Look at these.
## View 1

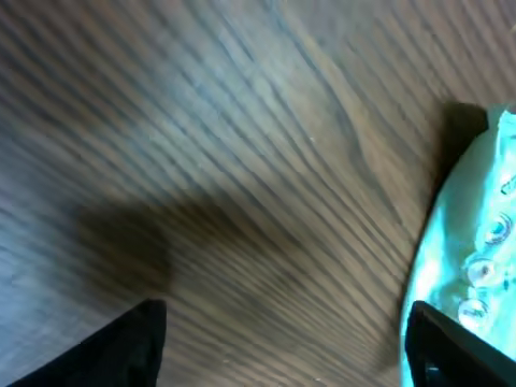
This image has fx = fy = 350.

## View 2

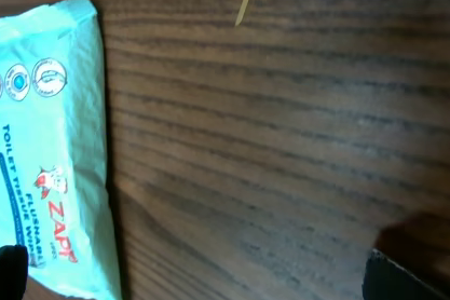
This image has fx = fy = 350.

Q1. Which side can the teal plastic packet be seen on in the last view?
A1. left

